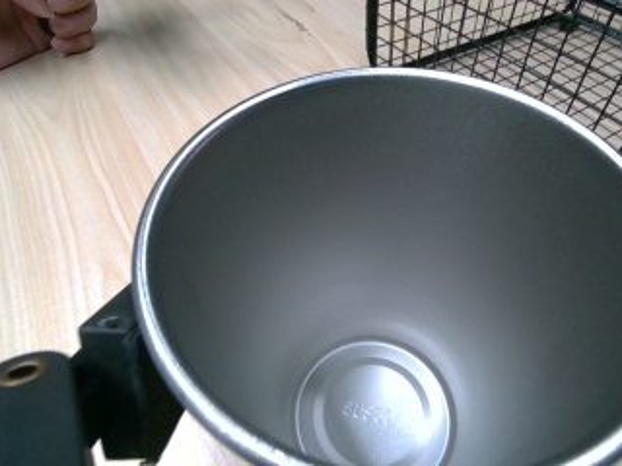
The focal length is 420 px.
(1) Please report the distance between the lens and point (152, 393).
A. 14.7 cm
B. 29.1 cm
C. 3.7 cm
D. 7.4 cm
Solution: D.
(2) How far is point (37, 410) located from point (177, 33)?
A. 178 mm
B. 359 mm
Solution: B.
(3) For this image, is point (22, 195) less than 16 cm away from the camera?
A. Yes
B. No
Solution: B.
